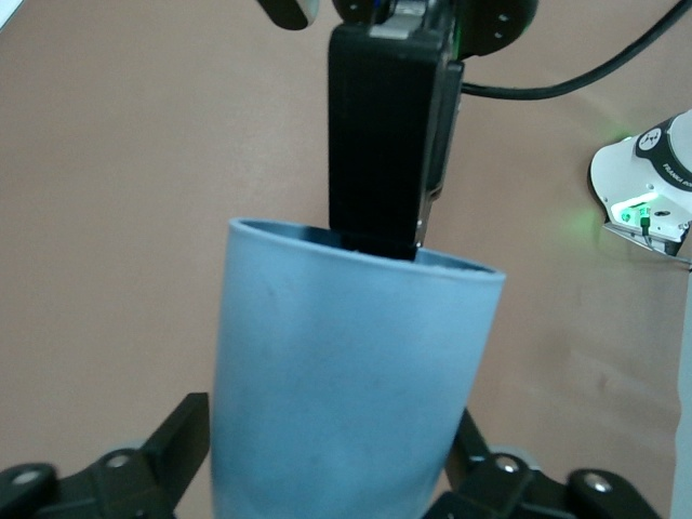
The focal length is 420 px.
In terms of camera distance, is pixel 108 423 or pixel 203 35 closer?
pixel 108 423

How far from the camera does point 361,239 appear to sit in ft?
0.546

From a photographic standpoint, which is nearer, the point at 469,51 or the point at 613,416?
the point at 469,51

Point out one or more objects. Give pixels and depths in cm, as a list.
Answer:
- light blue cup (346, 378): 8.9 cm

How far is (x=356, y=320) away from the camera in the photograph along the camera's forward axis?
0.084 metres

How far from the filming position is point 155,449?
0.378ft

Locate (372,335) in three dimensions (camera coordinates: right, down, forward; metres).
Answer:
(0.005, 0.015, 0.086)

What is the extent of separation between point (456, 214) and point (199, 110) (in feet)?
1.404

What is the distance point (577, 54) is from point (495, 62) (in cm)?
20.2

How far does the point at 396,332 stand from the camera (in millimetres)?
86

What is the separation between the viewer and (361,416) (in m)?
0.092

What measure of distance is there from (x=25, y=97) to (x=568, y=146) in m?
0.871

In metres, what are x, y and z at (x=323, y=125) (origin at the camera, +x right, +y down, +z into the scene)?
(-0.040, -0.217, 0.659)

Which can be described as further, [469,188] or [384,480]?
[469,188]

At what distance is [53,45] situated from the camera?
580 mm

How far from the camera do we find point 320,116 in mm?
661

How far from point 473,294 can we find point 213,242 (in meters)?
0.533

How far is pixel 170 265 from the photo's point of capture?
0.557 meters
